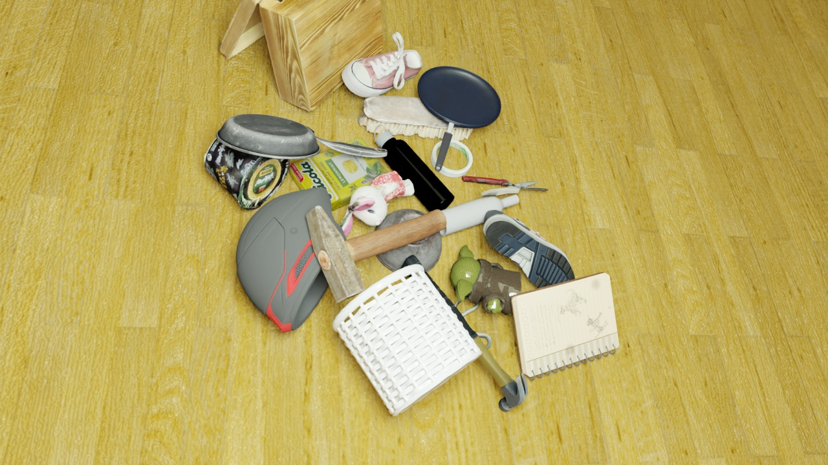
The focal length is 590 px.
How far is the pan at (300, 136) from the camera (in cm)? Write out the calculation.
Edges: (223, 123), (386, 155)
Actual span across the line of sight ≈ 31.9 cm
Span in pixels = √((386 - 223)² + (155 - 123)²) = 166 px
Depth = focal length × actual span / span in pixels = 590 × 31.9 / 166 = 113.4 cm
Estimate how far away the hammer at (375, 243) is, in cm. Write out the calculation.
Edges: (307, 224), (446, 224)
Actual span across the line of sight ≈ 24.8 cm
Span in pixels = 446 - 307 = 139 px
Depth = focal length × actual span / span in pixels = 590 × 24.8 / 139 = 105.3 cm
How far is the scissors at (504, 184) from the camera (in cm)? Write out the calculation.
Edges: (464, 181), (547, 189)
Actual span across the line of sight ≈ 18.3 cm
Span in pixels = √((547 - 464)² + (189 - 181)²) = 83 px
Depth = focal length × actual span / span in pixels = 590 × 18.3 / 83 = 130.1 cm
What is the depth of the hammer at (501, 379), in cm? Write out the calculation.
Edges: (414, 255), (517, 406)
Actual span across the line of sight ≈ 33.6 cm
Span in pixels = √((517 - 414)² + (406 - 255)²) = 183 px
Depth = focal length × actual span / span in pixels = 590 × 33.6 / 183 = 108.3 cm
